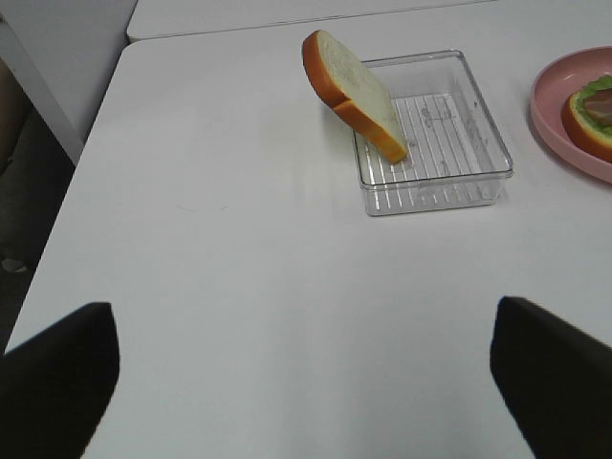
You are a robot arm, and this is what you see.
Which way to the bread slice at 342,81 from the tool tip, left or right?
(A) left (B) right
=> B
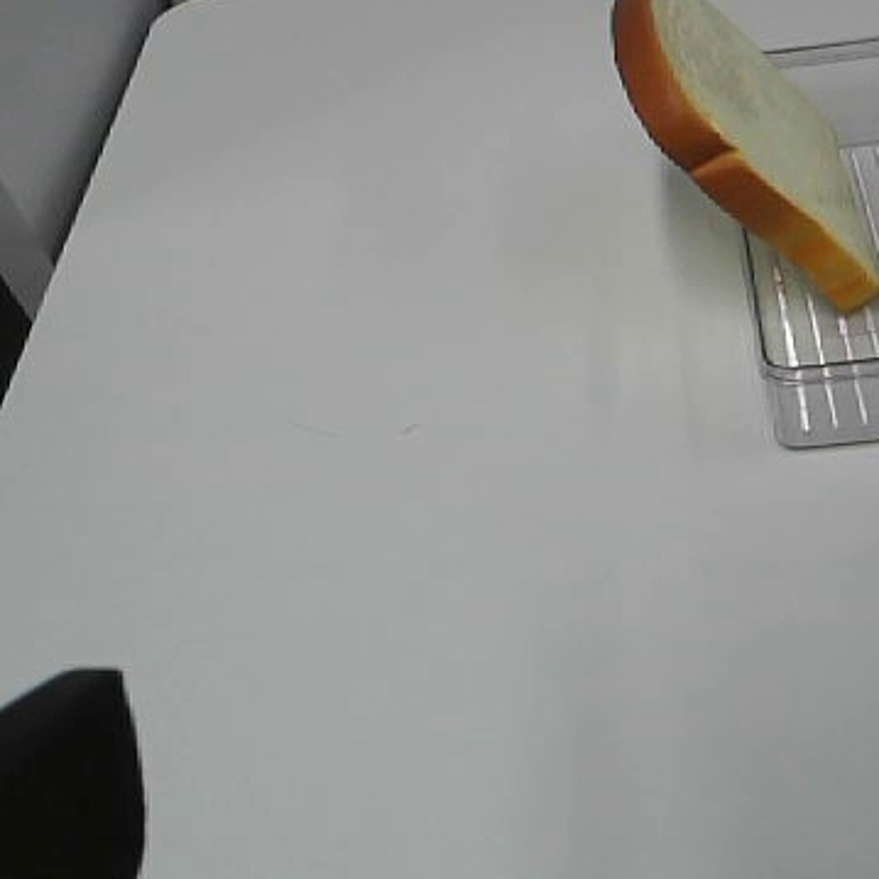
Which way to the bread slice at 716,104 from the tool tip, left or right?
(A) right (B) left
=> A
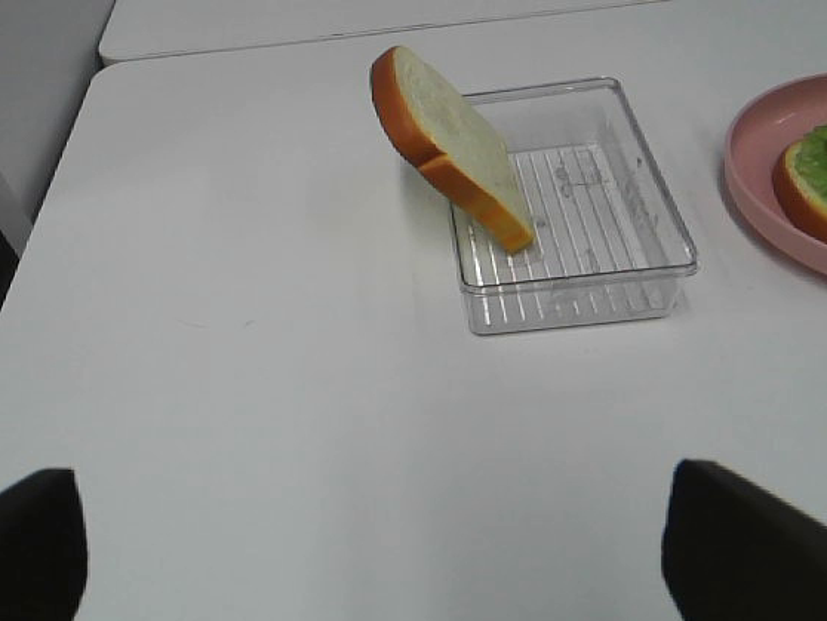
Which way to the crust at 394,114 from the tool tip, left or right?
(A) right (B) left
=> A
